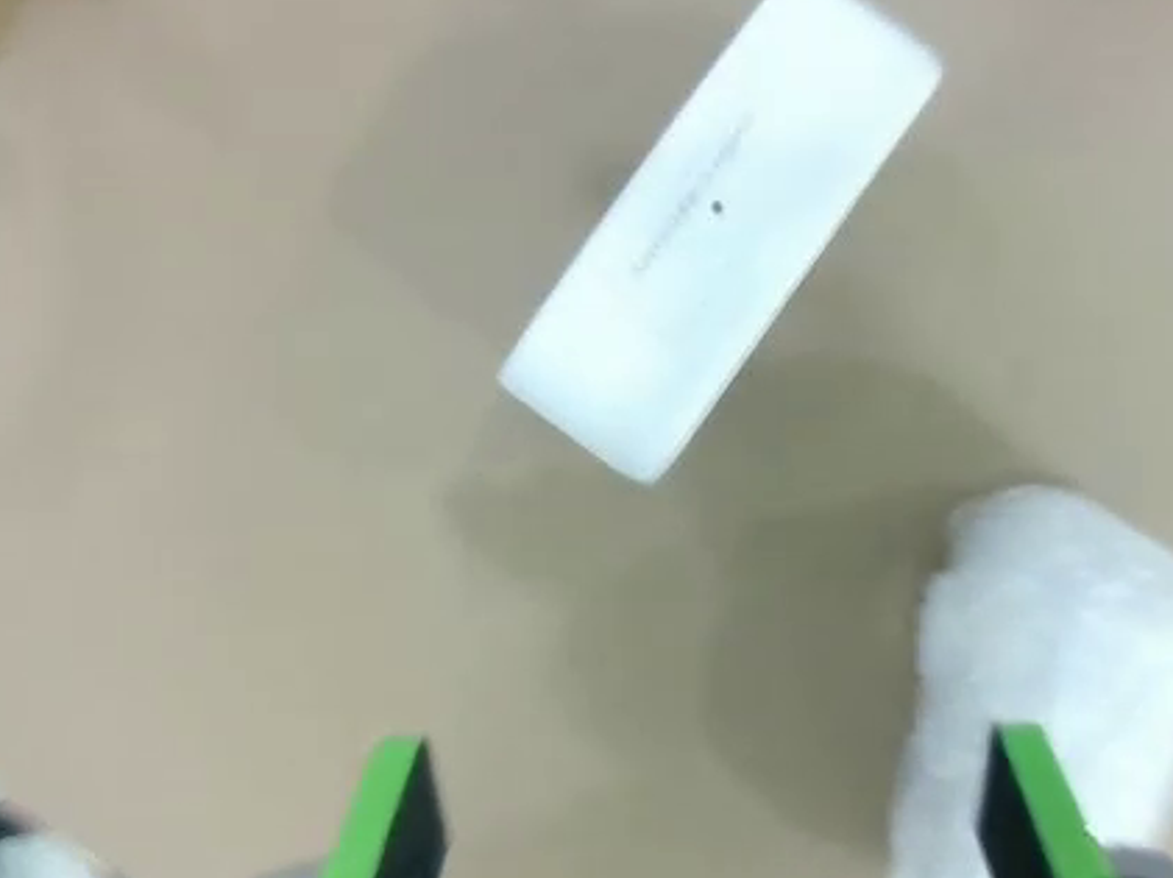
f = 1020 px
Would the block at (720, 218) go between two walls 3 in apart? yep
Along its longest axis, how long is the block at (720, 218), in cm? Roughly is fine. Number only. 13
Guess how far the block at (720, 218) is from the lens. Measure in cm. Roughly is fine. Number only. 24
